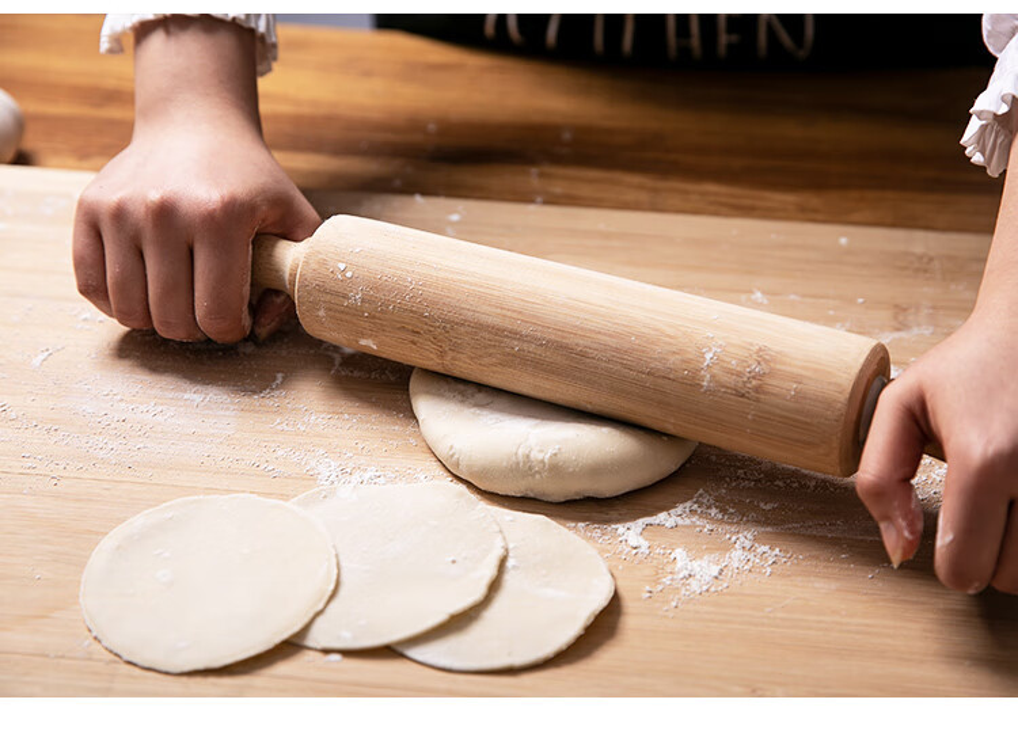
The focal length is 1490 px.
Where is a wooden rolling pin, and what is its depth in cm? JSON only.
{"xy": [584, 341], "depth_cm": 61.0}
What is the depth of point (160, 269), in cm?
65.8
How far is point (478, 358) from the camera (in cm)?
62.7
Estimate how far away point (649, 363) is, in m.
0.602
